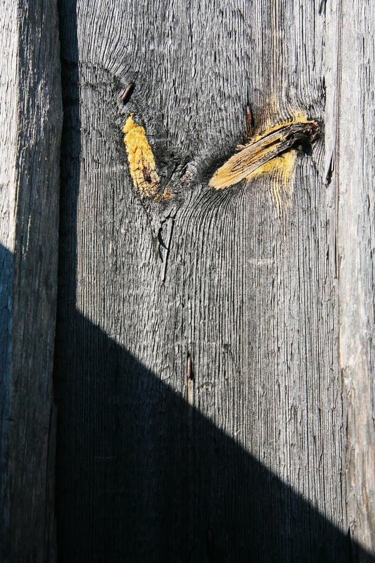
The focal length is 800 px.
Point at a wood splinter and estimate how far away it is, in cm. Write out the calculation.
Pixel: (264, 152)
Edge pixels: (209, 183), (314, 122)
Size in the image = √((314 - 209)² + (183 - 122)²) = 121 px
Actual size ≈ 7.3 cm
Depth = focal length · actual size / size in the image = 800 · 7.3 / 121 = 48.3 cm
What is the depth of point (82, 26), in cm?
50.1
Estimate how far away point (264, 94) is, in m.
0.483
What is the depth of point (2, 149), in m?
0.452
